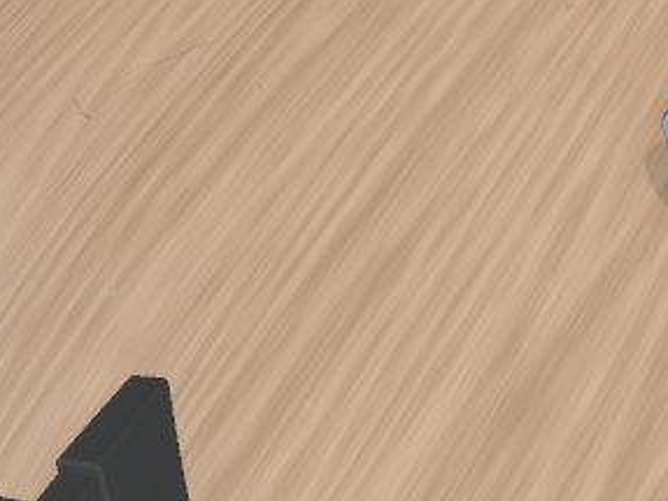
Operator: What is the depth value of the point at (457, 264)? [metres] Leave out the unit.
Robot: 0.161
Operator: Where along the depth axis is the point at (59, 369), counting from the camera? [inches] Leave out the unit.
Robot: 6.8
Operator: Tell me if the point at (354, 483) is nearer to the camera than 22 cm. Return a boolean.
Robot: true
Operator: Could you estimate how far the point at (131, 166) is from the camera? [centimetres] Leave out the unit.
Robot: 19.3
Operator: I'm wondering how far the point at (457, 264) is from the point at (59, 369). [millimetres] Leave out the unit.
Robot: 108
